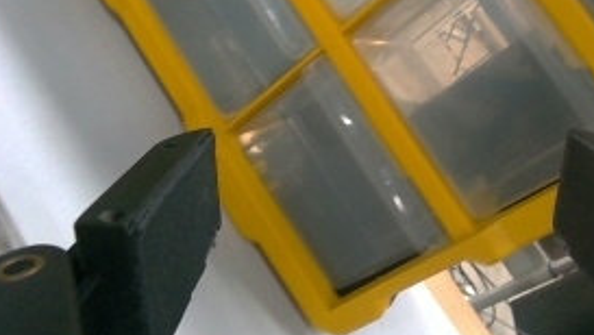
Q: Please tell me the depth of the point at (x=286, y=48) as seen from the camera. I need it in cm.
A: 24.4 centimetres
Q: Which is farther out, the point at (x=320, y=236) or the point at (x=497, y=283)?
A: the point at (x=497, y=283)
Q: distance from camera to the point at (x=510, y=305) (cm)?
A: 191.3 centimetres
